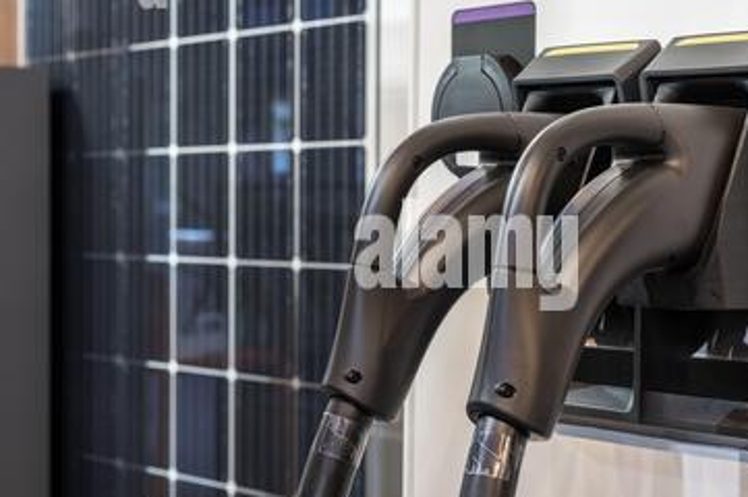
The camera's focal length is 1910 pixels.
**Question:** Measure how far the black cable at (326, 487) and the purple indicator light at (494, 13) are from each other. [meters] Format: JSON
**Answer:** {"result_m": 0.512}

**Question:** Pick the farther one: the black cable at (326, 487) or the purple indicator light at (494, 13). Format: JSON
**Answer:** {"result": "purple indicator light"}

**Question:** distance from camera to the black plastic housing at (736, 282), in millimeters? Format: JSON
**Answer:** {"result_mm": 1526}

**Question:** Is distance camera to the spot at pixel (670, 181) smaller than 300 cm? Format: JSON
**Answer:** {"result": true}

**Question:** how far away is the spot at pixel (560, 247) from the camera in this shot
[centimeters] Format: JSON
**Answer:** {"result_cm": 143.8}

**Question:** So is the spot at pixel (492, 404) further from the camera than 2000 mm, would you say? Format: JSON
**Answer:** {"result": false}

